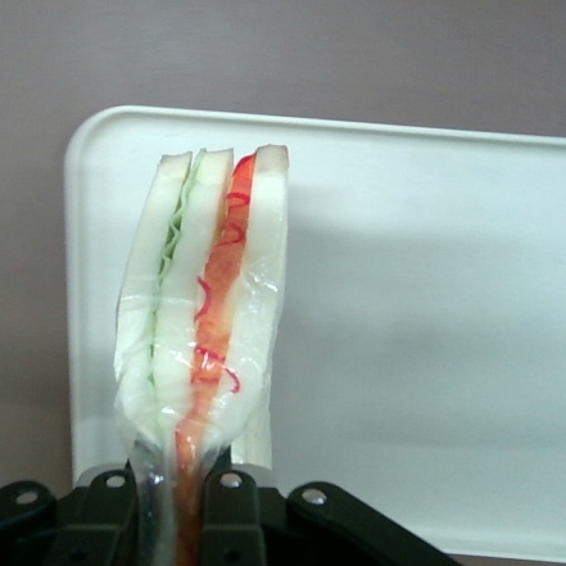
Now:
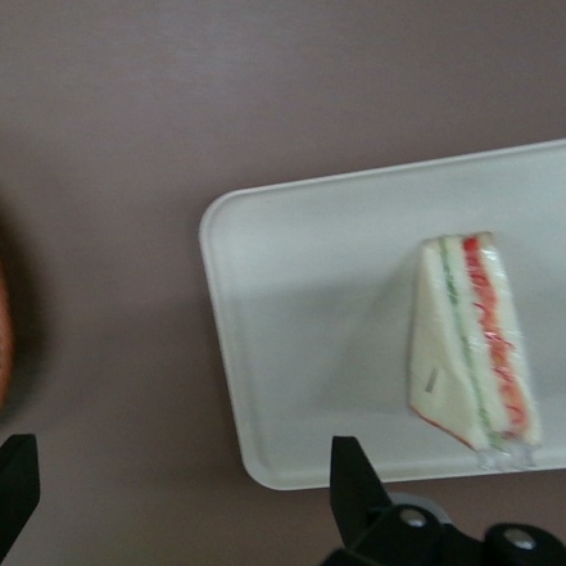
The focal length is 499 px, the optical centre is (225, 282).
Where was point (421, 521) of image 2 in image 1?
on the gripper
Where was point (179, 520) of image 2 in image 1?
out of view
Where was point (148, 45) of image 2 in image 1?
out of view
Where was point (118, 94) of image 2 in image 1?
out of view
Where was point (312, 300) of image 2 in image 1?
hidden
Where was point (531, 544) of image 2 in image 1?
on the gripper
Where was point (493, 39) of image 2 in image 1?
out of view
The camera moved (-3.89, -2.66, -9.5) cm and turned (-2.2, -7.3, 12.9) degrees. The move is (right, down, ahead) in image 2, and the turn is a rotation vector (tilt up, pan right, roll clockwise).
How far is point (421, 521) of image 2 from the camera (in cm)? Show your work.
Match in image 1: it moves with the camera, so can't triangulate
Depth ≈ 10.1 cm
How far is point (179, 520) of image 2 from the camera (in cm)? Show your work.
Match in image 1: out of view, so can't triangulate
Depth ≈ 47.3 cm
